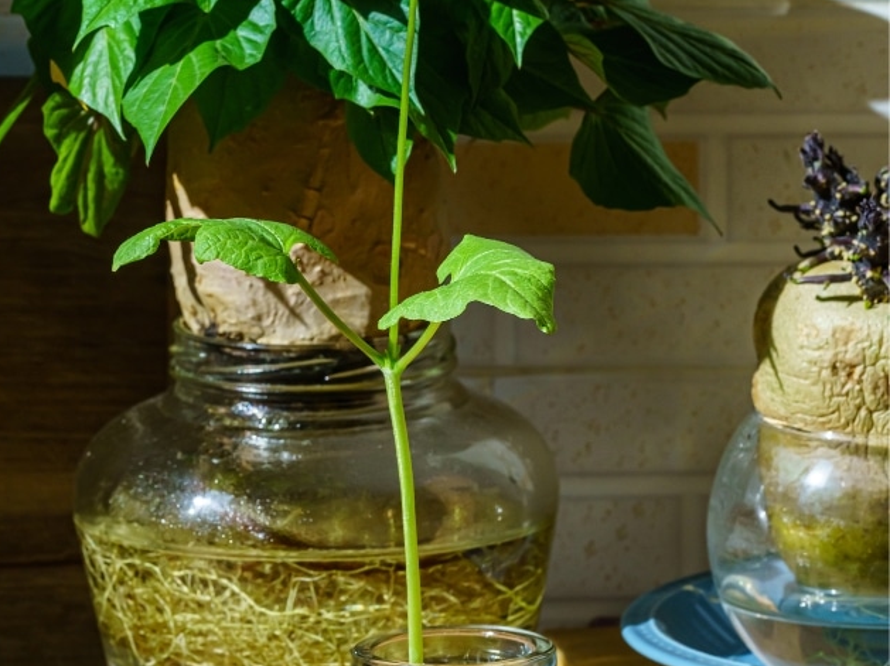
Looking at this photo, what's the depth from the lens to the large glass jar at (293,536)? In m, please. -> The depth is 0.807 m.
